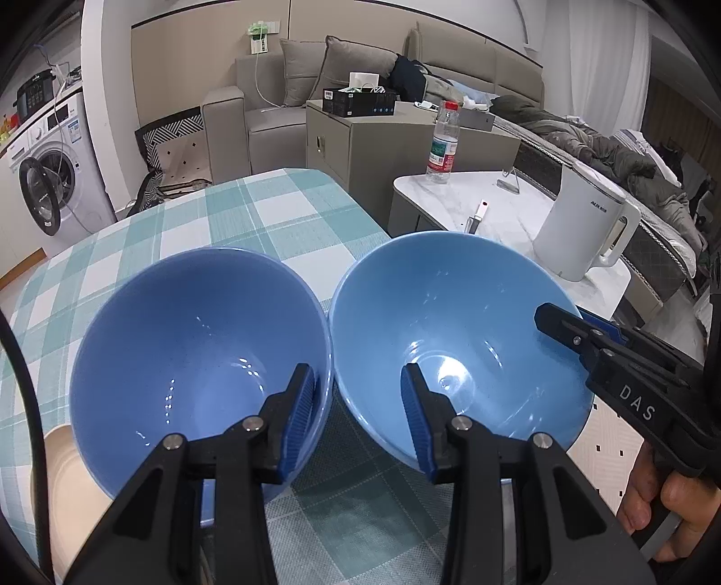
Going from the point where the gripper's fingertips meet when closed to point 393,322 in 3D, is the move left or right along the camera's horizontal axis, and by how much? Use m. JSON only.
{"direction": "right", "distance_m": 0.025}

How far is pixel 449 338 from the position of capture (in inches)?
8.40

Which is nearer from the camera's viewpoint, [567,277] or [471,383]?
[471,383]

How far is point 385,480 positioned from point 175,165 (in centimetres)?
210.7

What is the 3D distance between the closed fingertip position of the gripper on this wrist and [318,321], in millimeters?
31

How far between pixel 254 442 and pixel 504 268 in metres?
0.20

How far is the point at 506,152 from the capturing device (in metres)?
0.83

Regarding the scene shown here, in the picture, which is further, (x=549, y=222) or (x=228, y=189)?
(x=549, y=222)

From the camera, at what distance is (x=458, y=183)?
685 mm

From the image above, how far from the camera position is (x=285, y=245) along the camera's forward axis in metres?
0.32

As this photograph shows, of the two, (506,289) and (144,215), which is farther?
(144,215)

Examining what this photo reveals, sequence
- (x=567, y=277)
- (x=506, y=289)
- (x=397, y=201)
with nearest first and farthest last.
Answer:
(x=506, y=289)
(x=567, y=277)
(x=397, y=201)

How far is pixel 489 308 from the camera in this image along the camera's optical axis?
20.2 cm

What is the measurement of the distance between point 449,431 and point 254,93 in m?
1.86

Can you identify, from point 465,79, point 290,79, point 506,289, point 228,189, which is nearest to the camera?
point 506,289

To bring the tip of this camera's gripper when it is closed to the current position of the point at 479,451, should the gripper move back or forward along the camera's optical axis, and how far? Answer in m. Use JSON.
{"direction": "back", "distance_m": 0.070}

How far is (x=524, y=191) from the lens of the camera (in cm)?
74.2

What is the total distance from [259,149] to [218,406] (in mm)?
1185

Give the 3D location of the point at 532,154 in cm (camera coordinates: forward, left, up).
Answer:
(108.0, -90.4, 75.2)

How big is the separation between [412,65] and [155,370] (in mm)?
1713

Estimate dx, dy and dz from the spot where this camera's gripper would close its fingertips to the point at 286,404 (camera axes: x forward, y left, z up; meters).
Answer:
(-0.045, 0.024, 0.000)

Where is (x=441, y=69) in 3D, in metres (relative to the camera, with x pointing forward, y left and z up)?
(1.498, -0.631, 1.754)

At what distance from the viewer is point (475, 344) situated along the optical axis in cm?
20.7

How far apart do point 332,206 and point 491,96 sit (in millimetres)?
2032

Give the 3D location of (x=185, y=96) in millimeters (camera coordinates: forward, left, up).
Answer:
(1136, 1105, 1294)

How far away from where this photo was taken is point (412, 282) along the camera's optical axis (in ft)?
0.66

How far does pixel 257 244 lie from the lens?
0.32 metres
